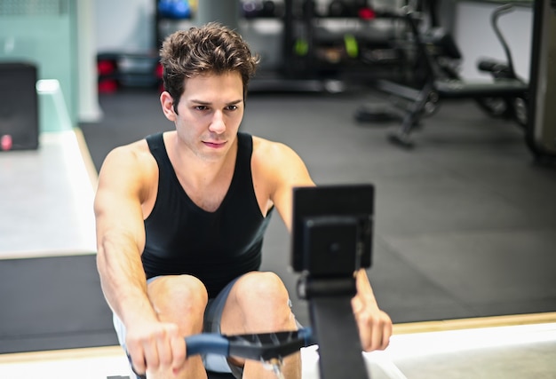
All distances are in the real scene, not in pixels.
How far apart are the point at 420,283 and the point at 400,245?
0.49 meters

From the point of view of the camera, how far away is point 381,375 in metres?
2.15

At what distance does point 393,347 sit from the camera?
2383 mm

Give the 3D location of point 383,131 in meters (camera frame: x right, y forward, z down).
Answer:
(0.81, 6.33, -0.44)

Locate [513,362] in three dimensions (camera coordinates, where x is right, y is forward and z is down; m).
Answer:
(0.68, 2.37, 0.50)

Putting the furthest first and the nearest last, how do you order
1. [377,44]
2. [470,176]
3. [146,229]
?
[377,44] > [470,176] > [146,229]

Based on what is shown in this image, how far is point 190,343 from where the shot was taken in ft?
4.36

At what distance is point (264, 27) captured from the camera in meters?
8.58

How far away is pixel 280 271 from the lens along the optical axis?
345 centimetres

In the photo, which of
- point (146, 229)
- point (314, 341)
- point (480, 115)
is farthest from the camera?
point (480, 115)

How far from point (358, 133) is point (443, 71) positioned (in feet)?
2.62

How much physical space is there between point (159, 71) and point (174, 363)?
22.1 feet

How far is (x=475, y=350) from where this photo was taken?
8.00ft

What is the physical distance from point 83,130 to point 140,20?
8.86 ft

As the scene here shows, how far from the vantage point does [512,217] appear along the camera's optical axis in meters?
4.25

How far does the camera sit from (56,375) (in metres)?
2.23

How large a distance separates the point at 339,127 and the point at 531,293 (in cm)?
336

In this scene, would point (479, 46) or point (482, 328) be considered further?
point (479, 46)

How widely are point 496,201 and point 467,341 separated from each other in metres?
2.21

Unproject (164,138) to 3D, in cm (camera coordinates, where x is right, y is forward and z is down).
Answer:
(-27, 198, -12)

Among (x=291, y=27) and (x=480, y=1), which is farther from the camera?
(x=291, y=27)

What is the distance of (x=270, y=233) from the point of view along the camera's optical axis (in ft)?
13.1
